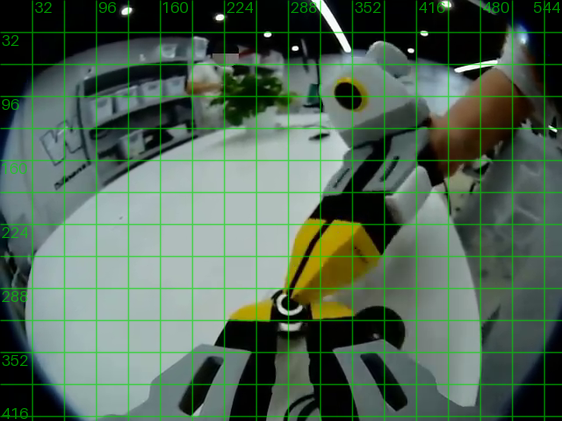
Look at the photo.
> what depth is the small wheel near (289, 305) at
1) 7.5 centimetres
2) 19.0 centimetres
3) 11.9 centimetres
3
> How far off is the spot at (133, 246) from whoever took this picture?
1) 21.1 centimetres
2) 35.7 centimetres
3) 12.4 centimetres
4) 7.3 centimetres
1
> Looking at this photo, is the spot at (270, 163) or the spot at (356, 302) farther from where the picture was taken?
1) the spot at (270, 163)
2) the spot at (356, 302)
1
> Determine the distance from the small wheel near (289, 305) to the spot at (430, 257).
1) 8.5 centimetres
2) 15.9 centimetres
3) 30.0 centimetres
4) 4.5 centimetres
2
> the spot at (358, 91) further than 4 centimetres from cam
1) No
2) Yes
2
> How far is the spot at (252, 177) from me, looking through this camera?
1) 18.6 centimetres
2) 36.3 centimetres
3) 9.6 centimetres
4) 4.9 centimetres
2
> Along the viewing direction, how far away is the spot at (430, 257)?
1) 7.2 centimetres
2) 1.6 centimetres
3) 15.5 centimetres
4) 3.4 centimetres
3
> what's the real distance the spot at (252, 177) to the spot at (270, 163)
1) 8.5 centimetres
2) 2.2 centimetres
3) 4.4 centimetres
1
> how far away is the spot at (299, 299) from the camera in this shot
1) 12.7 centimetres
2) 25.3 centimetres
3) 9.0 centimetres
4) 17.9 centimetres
3
